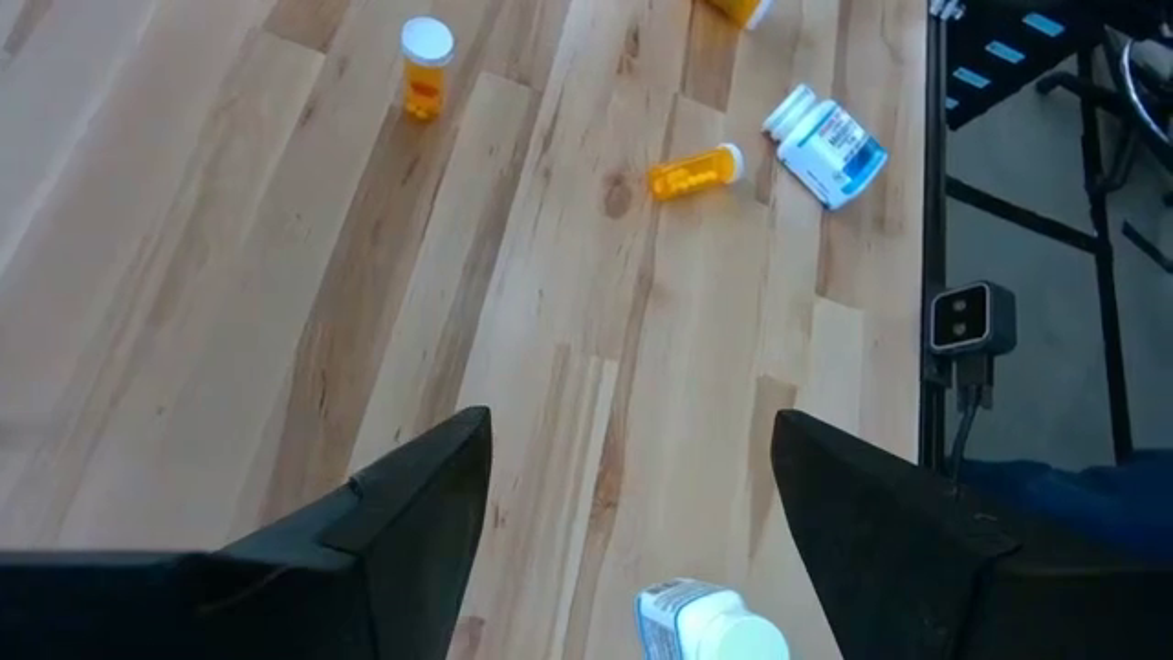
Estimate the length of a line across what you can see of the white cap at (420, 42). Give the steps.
Physical span: about 2.6 cm
Endpoints: (402, 42), (453, 42)
Span in pixels = 453 - 402 = 51 px
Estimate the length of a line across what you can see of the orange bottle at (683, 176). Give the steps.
Physical span: about 6.8 cm
Endpoints: (649, 188), (742, 158)
Span in pixels = sqrt((742 - 649)^2 + (188 - 158)^2) = 98 px
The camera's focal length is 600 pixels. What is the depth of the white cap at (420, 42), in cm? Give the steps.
Distance = focal length * physical span / span in pixels = 600 * 2.6 / 51 = 30.6 cm
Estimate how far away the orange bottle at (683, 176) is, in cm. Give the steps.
Distance = focal length * physical span / span in pixels = 600 * 6.8 / 98 = 41.6 cm
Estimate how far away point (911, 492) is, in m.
0.073
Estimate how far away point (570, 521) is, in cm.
33.3
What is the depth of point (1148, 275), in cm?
185.9
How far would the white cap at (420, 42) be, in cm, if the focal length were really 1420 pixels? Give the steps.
Distance = focal length * physical span / span in pixels = 1420 * 2.6 / 51 = 72.4 cm
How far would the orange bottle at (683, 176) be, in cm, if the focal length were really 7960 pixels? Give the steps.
Distance = focal length * physical span / span in pixels = 7960 * 6.8 / 98 = 552.3 cm
